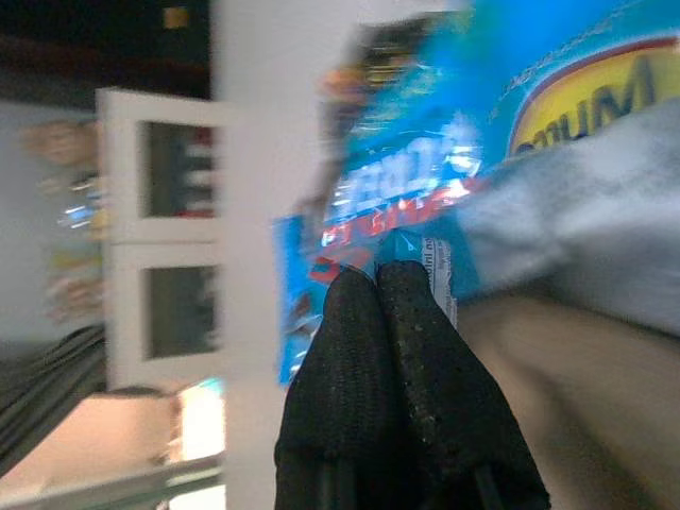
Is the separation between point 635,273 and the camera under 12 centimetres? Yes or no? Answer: yes
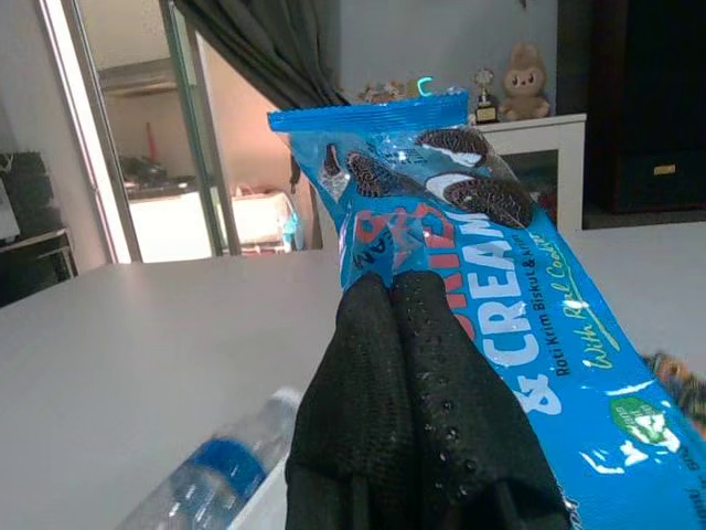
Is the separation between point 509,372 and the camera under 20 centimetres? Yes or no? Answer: yes
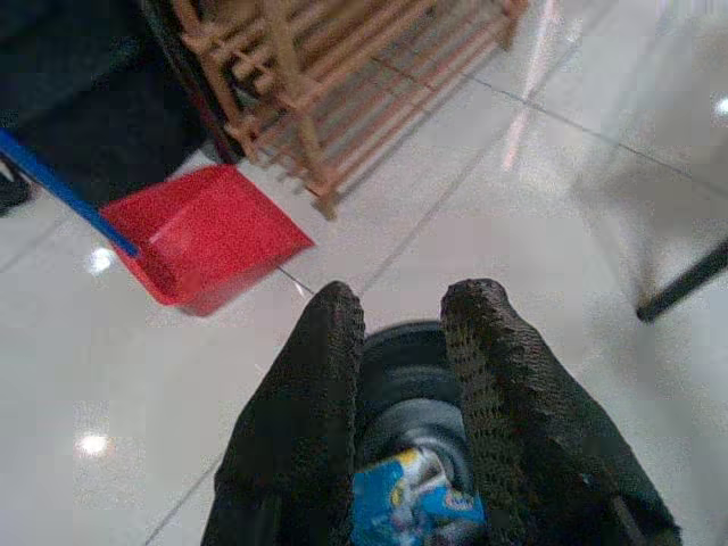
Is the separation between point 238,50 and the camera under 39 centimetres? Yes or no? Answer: no
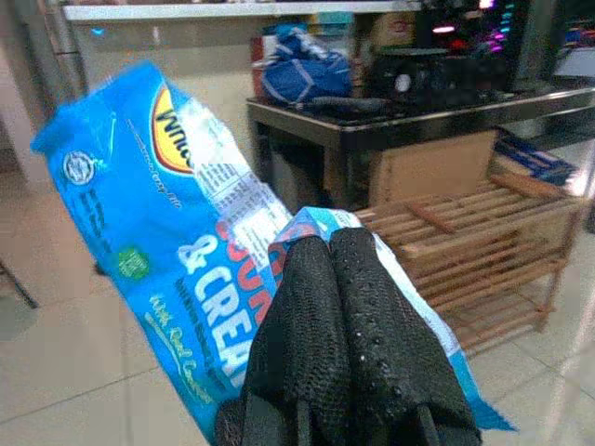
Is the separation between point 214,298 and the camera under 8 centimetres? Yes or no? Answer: no
